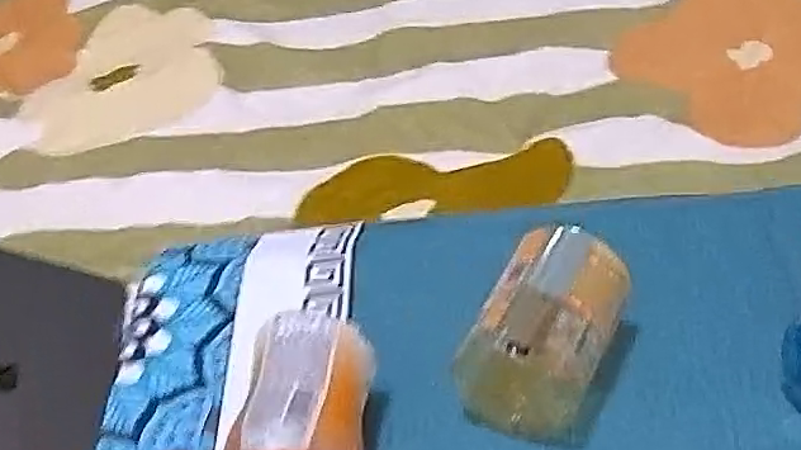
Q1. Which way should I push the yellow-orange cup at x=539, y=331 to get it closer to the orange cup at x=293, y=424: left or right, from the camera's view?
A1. left

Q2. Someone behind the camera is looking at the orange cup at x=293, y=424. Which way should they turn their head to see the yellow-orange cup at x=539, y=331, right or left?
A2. right

